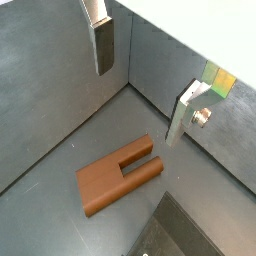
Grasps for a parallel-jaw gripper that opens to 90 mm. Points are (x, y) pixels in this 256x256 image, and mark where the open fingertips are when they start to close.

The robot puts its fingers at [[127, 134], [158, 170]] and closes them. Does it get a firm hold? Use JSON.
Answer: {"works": false, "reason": "finger_hits_object"}

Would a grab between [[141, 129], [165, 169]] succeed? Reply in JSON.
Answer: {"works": false, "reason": "slips"}

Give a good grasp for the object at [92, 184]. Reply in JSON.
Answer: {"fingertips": [[114, 149], [134, 200]]}

